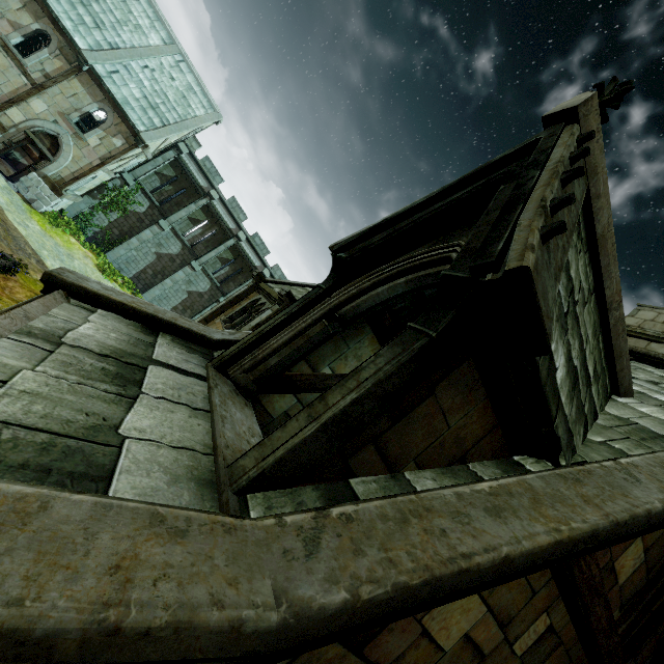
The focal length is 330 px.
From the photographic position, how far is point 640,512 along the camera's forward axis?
2555 millimetres

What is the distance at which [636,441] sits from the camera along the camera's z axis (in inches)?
166

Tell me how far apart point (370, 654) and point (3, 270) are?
17.1 meters

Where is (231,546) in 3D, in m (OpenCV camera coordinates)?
(-0.49, 1.06, 1.64)

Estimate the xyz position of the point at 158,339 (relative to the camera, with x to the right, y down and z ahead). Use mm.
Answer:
(-2306, 103, 4406)

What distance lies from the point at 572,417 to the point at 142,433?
13.6 ft

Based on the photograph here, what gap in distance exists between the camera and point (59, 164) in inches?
760

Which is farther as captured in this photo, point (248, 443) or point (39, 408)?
point (248, 443)

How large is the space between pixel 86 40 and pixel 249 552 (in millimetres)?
27604

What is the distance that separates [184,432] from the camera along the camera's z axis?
273 centimetres

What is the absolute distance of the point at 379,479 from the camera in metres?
2.69

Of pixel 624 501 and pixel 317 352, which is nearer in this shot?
pixel 624 501

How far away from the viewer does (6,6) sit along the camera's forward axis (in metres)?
16.9

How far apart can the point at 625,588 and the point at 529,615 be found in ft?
5.54

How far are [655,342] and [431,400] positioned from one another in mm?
10882

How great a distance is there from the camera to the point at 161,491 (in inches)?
79.6

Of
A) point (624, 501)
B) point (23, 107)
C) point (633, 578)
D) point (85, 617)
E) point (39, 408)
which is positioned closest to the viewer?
point (85, 617)

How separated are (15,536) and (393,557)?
167 centimetres

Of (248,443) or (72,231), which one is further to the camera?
(72,231)

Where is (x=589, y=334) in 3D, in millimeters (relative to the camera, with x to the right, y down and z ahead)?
(3482, 35, 4484)

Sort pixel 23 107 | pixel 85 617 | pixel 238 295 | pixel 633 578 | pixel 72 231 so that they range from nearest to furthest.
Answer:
pixel 85 617 < pixel 633 578 < pixel 238 295 < pixel 23 107 < pixel 72 231

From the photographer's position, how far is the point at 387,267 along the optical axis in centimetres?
452

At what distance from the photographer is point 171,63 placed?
2239cm
